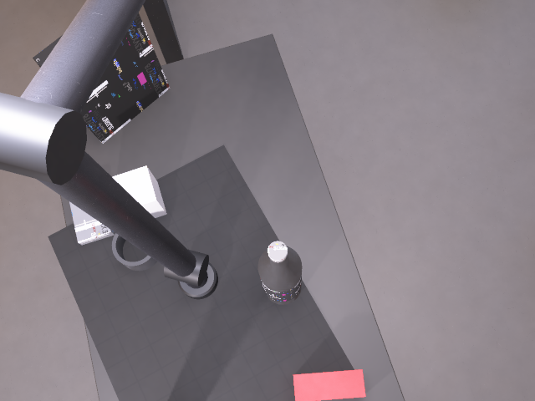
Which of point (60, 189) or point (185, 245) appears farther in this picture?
point (185, 245)

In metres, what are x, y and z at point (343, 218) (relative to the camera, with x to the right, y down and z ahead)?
(0.274, 0.065, 2.058)

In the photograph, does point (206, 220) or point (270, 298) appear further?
point (206, 220)

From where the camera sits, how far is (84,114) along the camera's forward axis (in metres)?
1.15

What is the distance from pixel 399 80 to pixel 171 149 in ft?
4.13

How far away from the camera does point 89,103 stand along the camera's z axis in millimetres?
1140

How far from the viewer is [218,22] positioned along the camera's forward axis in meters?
2.36

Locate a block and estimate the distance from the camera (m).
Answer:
[329,385], 1.023 m

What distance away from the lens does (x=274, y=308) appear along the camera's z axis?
3.730 feet

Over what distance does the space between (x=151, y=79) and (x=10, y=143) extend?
0.85 metres

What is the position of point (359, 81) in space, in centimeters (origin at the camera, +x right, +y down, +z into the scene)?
(36.0, -46.9, 223.5)

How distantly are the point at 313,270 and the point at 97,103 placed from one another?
1.827 ft

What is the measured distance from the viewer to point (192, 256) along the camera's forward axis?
980 mm

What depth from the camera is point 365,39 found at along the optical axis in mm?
2295

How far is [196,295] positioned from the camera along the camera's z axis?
1119mm

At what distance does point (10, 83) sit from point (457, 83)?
1.79 m

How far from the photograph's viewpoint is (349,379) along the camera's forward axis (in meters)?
1.02

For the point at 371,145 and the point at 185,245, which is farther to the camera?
the point at 371,145
